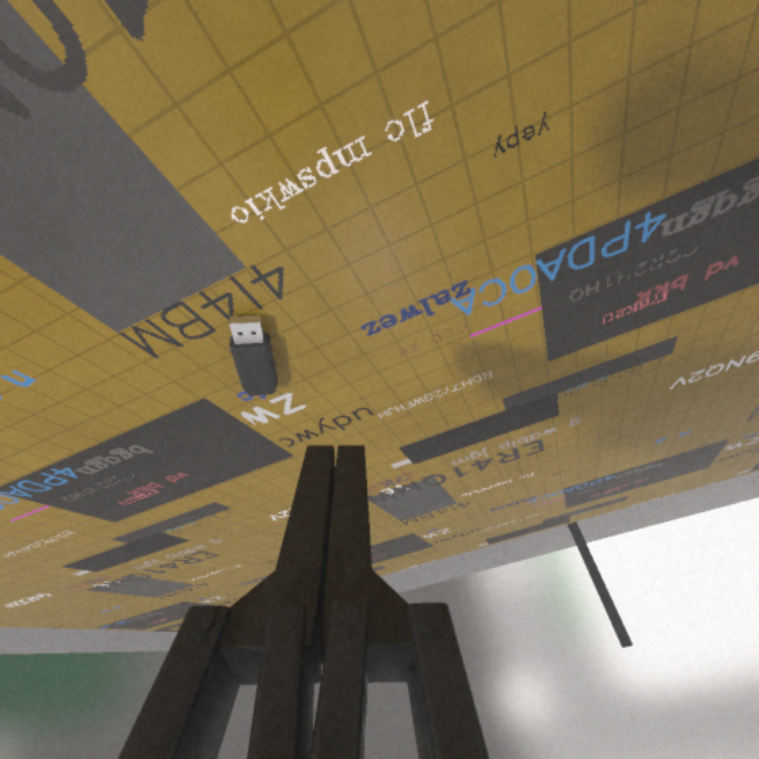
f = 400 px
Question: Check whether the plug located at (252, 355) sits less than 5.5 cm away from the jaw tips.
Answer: no

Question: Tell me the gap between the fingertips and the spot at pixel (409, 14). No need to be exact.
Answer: 12 cm

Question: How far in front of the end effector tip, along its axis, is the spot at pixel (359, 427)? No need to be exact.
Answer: 11 cm

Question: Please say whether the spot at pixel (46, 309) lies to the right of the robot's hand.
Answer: no

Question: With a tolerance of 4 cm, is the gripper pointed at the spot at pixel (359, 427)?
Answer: no

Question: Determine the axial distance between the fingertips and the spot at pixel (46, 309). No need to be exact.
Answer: 6 cm

